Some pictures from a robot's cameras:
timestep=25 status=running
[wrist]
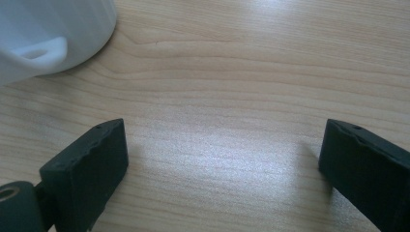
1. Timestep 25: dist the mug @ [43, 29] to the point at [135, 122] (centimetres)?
~5.9 centimeters
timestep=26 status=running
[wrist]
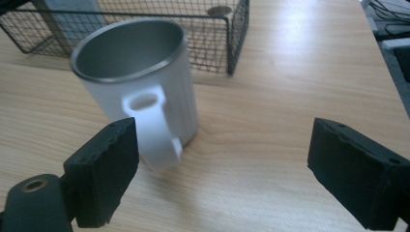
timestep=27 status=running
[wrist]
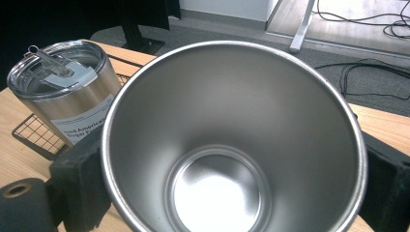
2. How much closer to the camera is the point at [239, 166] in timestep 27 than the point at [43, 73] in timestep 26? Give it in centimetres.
22.1 centimeters
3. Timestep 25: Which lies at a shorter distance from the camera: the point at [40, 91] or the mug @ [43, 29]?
The mug @ [43, 29]
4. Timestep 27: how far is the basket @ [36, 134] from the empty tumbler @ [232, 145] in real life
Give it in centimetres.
~39.7 centimeters
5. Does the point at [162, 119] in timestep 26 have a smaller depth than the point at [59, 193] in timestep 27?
No
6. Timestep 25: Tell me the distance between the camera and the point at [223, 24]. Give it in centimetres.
~14.3 centimeters
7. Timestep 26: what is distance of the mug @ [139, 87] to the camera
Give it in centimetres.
~13.4 centimeters
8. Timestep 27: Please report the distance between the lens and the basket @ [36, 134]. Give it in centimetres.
~36.2 centimeters
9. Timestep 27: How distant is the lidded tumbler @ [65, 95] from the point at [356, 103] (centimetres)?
~137.1 centimeters
